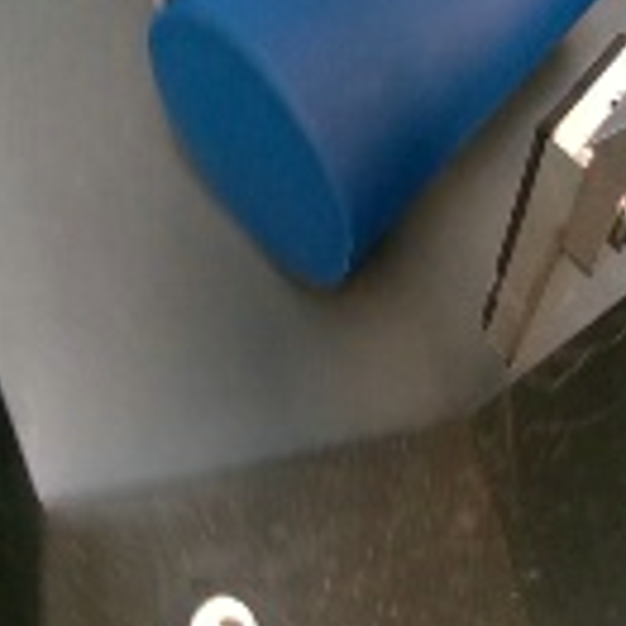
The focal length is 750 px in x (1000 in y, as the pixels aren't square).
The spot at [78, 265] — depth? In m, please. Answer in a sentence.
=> The spot at [78, 265] has a depth from the camera of 0.141 m.
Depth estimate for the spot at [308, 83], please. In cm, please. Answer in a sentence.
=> The distance from the camera to the spot at [308, 83] is 11.9 cm.
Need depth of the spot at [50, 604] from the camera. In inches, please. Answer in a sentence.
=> The camera is separated from the spot at [50, 604] by 4.2 in.
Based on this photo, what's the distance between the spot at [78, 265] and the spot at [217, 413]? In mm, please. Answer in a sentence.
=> distance from the spot at [78, 265] to the spot at [217, 413] is roughly 36 mm
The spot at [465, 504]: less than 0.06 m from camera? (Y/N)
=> N
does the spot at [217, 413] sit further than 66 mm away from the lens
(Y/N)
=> Y
